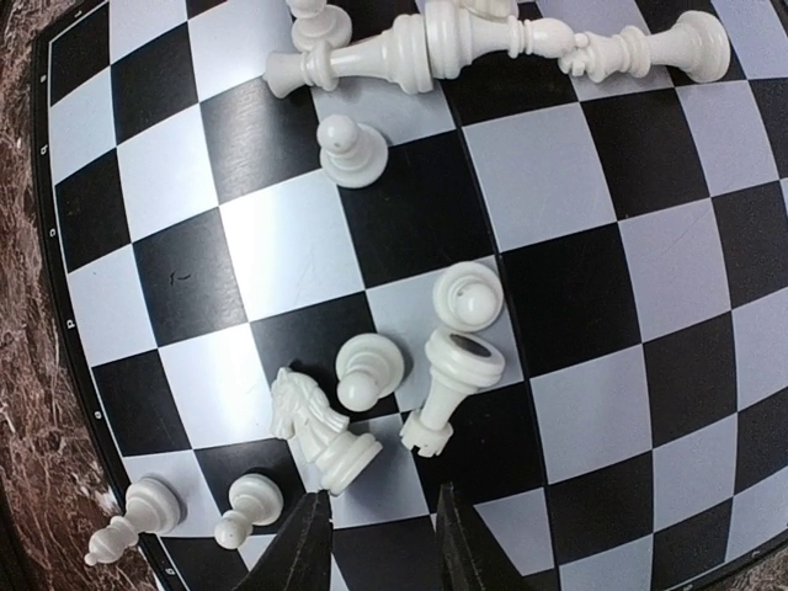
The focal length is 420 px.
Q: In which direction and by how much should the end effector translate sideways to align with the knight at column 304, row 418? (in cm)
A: left by 1.9 cm
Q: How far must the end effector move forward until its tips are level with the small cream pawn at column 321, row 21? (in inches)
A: 1.8 in
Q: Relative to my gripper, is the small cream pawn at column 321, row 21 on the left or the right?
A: left
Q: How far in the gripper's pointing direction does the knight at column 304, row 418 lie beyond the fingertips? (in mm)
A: 13 mm
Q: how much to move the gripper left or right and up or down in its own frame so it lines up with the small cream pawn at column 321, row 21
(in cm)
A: left by 1.5 cm and up by 11.0 cm
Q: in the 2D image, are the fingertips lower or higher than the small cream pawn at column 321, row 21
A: lower
